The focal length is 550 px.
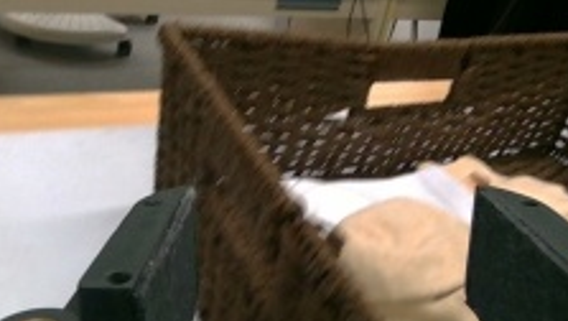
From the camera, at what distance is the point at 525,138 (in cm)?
49.9

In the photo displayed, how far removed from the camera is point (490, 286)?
0.095m

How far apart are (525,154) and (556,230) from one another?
46.1 centimetres

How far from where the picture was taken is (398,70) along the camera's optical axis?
0.401m

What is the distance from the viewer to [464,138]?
1.522ft

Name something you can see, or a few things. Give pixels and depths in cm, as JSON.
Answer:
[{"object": "beige cloth", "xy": [411, 273], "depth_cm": 29.0}]

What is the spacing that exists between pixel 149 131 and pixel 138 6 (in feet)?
3.857

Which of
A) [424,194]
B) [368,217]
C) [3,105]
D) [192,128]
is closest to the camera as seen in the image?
[192,128]

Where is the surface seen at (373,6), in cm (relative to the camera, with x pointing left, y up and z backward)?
(-28.5, 49.1, -180.5)

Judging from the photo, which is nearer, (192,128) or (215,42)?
(192,128)

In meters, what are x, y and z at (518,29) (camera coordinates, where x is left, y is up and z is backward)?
(-0.665, 0.371, -1.601)

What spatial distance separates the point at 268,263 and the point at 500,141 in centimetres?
34.2

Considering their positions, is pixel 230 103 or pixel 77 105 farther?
pixel 77 105

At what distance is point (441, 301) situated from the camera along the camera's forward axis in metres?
0.282

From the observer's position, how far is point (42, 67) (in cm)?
185.2

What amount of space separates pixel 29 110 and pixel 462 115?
1.177 feet

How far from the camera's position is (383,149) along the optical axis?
0.430 metres

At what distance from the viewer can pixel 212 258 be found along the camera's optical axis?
0.264 metres
